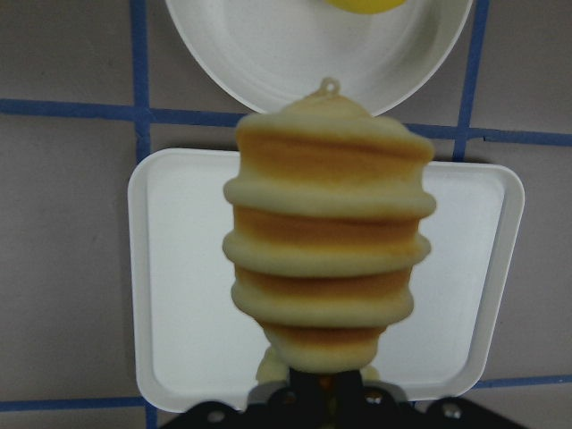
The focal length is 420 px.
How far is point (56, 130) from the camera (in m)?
0.281
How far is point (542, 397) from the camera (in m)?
0.422
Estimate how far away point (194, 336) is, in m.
0.342
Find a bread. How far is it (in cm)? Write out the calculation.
Position in the image: (324, 245)
Edge pixels: (307, 371), (342, 96)
Apparent size = √((342 − 307)² + (371 − 96)²) = 277 px
Actual size ≈ 8.9 cm
Depth = focal length × actual size / apparent size = 420 × 8.9 / 277 = 13.5 cm
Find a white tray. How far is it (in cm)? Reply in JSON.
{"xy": [199, 349], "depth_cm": 34.6}
